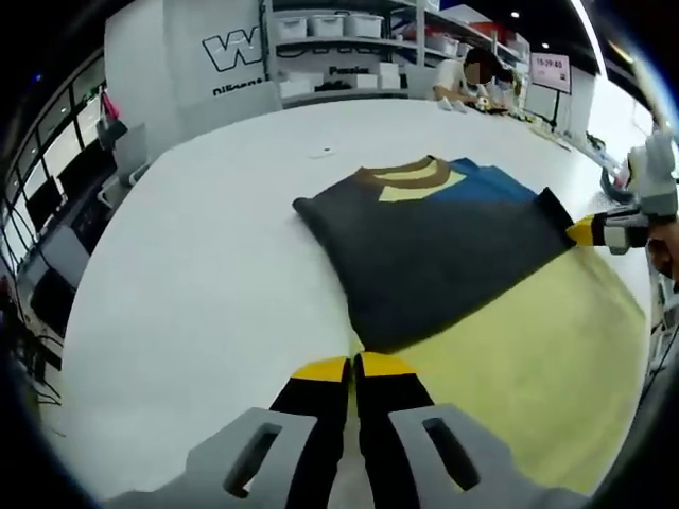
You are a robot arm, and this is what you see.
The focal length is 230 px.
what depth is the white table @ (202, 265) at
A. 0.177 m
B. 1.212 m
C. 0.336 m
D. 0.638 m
A
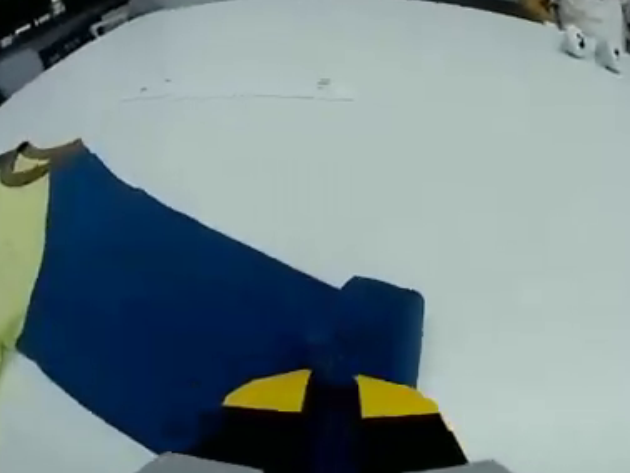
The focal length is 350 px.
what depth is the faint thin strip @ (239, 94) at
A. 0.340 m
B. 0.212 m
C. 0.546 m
A
